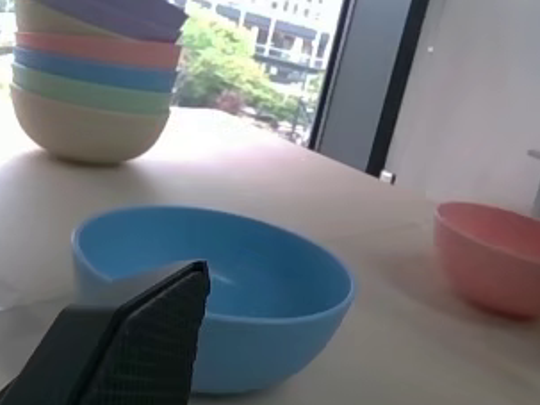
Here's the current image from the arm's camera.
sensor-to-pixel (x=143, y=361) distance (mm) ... 80
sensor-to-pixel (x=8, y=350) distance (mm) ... 316
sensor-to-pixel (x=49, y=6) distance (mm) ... 554
